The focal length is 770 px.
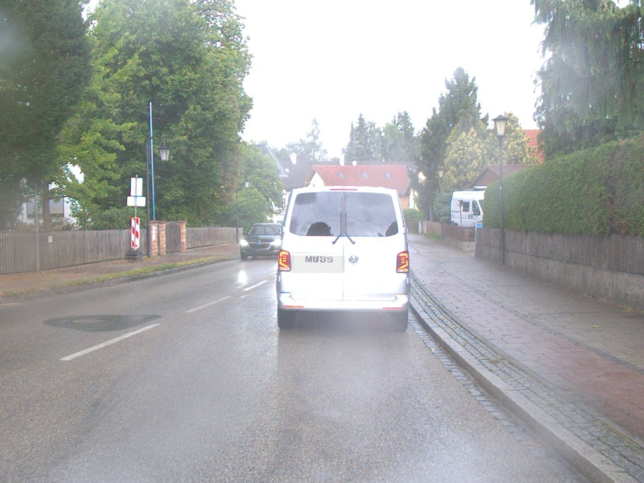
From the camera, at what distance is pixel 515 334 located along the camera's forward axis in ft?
31.8

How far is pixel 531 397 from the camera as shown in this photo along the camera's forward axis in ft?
21.1

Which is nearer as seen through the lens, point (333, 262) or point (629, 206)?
point (333, 262)

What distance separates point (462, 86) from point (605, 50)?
38.9 meters

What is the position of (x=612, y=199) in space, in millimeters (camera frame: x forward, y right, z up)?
(13090, 4852, 678)

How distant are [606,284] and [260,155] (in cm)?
6486

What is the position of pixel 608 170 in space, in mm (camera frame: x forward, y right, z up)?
(12900, 4715, 1117)

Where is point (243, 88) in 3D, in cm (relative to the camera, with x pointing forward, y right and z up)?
(4779, -490, 914)

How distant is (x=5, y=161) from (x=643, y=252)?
550 inches

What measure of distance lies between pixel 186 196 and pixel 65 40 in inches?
766

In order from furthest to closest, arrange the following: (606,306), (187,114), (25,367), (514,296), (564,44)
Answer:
(187,114), (564,44), (514,296), (606,306), (25,367)

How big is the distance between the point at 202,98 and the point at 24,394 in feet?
103

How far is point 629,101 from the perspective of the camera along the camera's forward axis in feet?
48.3

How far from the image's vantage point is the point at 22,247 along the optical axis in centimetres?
1934

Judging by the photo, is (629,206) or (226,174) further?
(226,174)

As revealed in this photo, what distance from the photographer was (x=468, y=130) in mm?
50414

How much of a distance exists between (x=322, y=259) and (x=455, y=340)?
1985mm

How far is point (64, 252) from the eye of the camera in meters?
21.7

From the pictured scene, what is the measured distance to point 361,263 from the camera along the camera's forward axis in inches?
400

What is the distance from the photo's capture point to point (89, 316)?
1187cm

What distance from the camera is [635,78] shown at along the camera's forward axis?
47.9 feet

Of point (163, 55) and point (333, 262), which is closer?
point (333, 262)

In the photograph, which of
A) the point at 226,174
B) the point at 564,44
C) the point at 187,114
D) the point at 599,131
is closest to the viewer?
the point at 564,44
